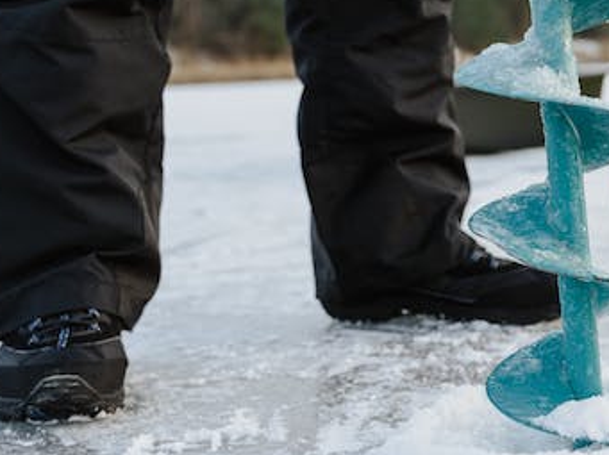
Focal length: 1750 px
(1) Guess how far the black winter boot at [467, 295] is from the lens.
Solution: The black winter boot at [467, 295] sits about 71 in away.
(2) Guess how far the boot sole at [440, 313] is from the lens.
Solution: The boot sole at [440, 313] sits about 72 in away.
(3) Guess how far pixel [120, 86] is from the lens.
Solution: Pixel [120, 86] sits about 60 in away.
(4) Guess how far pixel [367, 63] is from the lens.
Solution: Pixel [367, 63] sits about 70 in away.
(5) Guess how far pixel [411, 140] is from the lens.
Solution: Pixel [411, 140] sits about 71 in away.
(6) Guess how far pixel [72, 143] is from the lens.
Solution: Pixel [72, 143] sits about 59 in away.
